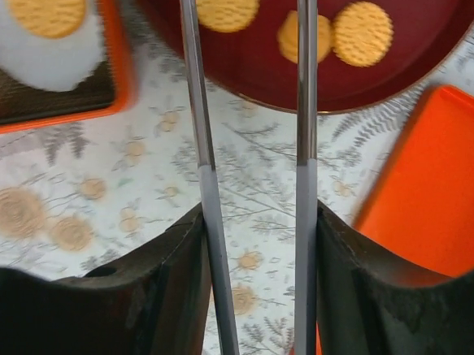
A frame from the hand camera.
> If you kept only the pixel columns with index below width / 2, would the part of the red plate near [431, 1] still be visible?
No.
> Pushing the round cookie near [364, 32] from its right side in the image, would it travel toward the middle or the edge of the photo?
The middle.
